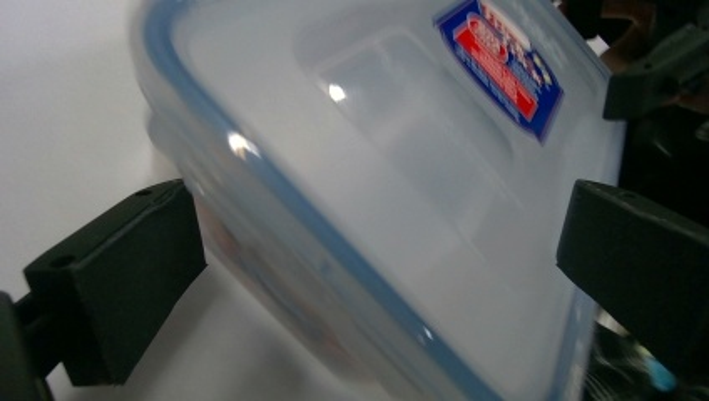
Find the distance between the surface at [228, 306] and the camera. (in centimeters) 11.7 cm.
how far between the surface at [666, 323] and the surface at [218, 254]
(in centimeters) 10.7 cm.
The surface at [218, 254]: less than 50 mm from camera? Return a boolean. False
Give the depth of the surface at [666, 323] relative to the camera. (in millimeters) 68 mm.
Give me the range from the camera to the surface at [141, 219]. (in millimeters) 67 mm.
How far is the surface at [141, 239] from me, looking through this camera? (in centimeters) 6.7 cm.
